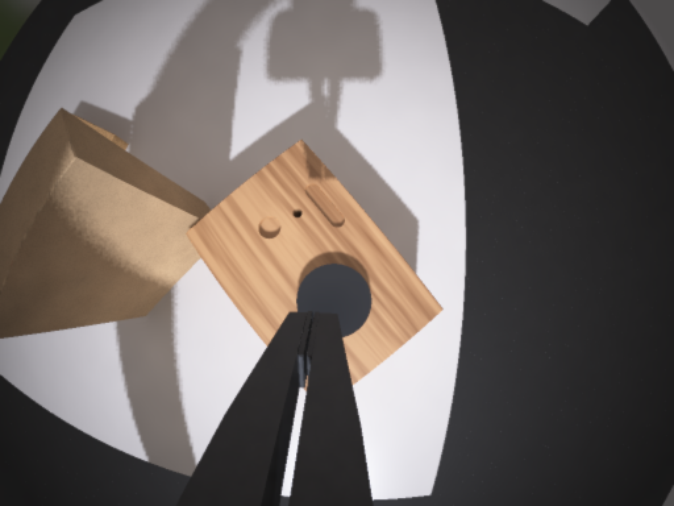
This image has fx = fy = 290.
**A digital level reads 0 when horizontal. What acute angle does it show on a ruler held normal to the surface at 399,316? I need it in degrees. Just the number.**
90

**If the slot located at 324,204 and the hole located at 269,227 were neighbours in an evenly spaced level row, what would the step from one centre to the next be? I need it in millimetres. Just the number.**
44

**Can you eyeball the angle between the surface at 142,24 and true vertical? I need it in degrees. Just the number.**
90

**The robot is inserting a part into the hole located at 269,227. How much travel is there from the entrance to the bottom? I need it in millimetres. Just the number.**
6

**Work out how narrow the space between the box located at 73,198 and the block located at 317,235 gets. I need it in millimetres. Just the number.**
5

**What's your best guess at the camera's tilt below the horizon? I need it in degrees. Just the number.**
85

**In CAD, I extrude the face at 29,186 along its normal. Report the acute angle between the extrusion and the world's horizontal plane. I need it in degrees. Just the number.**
90

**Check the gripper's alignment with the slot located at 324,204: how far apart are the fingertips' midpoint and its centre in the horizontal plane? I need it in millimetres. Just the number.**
74

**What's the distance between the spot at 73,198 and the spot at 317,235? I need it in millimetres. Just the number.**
161

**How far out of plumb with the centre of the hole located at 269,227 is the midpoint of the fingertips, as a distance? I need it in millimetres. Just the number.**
70

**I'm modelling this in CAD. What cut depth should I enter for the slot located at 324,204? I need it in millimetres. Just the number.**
4

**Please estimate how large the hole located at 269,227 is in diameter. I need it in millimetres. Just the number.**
17

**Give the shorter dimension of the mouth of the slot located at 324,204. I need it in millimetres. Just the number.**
11

